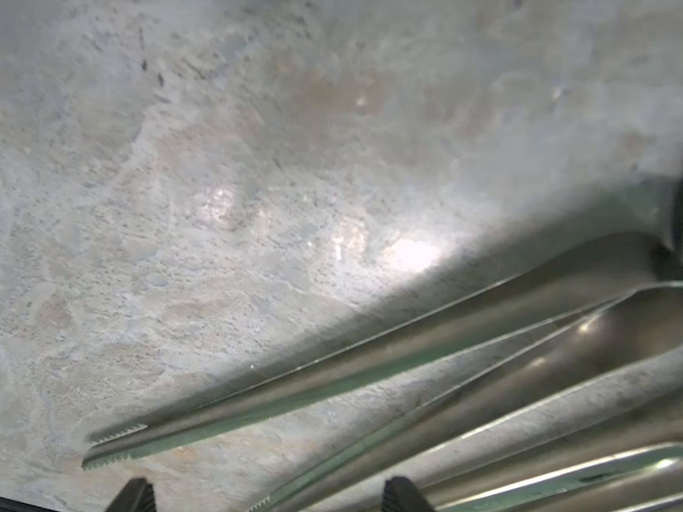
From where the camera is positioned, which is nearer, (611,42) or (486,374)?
(611,42)

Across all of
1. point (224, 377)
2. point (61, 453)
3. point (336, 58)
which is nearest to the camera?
point (336, 58)

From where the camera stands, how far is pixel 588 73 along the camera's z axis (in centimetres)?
9.2

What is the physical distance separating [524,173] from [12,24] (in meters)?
0.127

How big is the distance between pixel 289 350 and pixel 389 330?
0.123 ft

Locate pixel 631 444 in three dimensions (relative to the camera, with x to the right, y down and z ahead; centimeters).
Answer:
(9.8, 6.2, 15.4)

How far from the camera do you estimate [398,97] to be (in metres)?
0.093

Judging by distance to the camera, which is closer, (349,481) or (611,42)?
(611,42)

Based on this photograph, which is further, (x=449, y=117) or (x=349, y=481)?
(x=349, y=481)

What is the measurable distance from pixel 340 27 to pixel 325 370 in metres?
0.098

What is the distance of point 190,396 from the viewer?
0.163m

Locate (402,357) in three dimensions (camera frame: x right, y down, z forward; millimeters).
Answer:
(18, 30, 127)

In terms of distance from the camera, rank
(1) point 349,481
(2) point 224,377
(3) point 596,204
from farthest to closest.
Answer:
(1) point 349,481 > (2) point 224,377 > (3) point 596,204

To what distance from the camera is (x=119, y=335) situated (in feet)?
0.467

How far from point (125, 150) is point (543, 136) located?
0.340 ft

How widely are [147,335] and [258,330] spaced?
0.046m

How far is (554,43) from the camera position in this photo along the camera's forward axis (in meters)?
0.089

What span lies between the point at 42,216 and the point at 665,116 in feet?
0.539

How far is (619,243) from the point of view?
11.0cm

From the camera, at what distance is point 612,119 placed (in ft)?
0.320

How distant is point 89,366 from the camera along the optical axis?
0.155 meters

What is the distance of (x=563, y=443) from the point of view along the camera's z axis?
6.42 inches

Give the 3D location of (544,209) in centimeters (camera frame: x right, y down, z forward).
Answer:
(4.9, -1.1, 10.9)
